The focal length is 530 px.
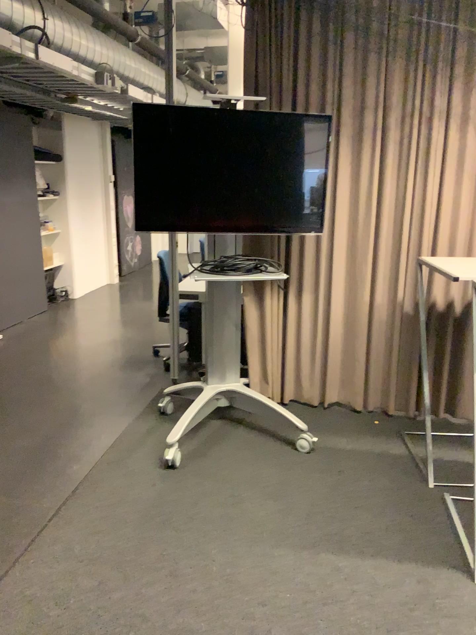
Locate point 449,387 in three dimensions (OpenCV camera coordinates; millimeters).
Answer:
(1353, 488, 3369)

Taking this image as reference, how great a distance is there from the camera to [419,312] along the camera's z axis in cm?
301

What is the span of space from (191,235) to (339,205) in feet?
3.09

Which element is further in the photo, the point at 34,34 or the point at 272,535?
the point at 34,34

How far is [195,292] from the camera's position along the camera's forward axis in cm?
318

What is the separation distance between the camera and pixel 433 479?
276 cm

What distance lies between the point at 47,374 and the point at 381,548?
2874 mm

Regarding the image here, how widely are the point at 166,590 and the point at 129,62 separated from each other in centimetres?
410

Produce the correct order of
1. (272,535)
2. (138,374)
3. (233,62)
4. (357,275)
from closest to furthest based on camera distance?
(272,535) < (233,62) < (357,275) < (138,374)

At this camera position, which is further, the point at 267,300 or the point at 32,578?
the point at 267,300

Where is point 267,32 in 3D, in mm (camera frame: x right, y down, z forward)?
(180, -1627, 3084)

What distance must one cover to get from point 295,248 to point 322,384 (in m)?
0.95

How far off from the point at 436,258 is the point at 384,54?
1194 millimetres

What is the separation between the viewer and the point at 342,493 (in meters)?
2.62

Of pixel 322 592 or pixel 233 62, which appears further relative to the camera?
pixel 233 62

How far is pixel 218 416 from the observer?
3461 millimetres

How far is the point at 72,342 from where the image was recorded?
495cm

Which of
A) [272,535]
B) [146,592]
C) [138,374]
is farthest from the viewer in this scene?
[138,374]

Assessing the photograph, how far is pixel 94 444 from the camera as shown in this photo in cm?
306

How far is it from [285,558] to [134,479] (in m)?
0.92

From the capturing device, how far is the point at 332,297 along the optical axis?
3414mm

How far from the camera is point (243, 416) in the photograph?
3391mm

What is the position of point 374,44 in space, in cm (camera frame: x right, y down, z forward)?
(78, -150, 298)
